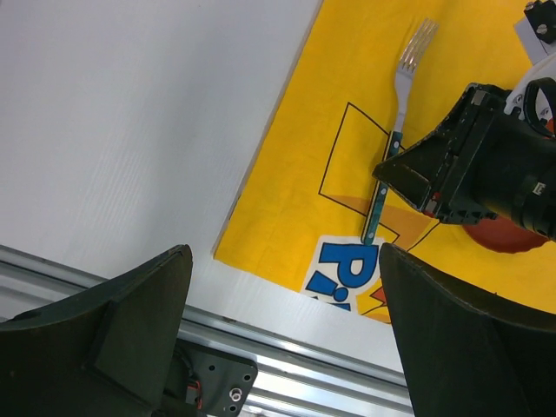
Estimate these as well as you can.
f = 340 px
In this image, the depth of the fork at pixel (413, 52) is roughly 12.8 in.
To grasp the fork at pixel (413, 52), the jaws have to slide right.
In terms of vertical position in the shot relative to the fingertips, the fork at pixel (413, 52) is further up.
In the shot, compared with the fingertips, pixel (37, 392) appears lower.
